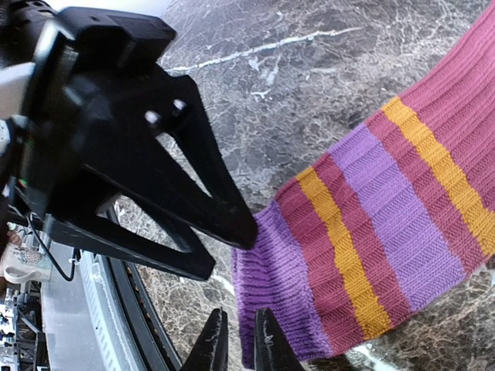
[request] Using the camera on my hand, how far up or down is the striped cloth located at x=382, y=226 from where I point?
[a] down 34 millimeters
[b] up 34 millimeters
[reply] [b] up 34 millimeters
[request] the depth at the striped cloth?
[a] 9 millimeters
[b] 91 millimeters
[c] 20 millimeters
[d] 43 millimeters
[reply] [b] 91 millimeters
[request] Would a move to the left bring the gripper in line with the striped cloth?
[a] No
[b] Yes
[reply] [a] No
